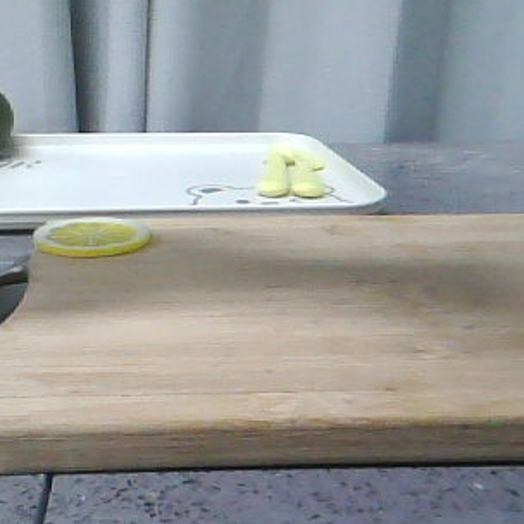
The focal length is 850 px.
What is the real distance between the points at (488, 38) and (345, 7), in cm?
15.3
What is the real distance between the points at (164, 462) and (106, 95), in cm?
59.4
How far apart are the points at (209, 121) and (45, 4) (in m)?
0.182
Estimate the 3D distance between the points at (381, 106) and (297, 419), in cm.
61.6
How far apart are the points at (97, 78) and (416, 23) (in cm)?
30.5
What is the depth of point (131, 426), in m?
0.255
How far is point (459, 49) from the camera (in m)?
0.842
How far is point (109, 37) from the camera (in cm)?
75.4
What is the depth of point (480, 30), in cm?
82.7
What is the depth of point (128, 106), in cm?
77.4
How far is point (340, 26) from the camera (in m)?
0.785
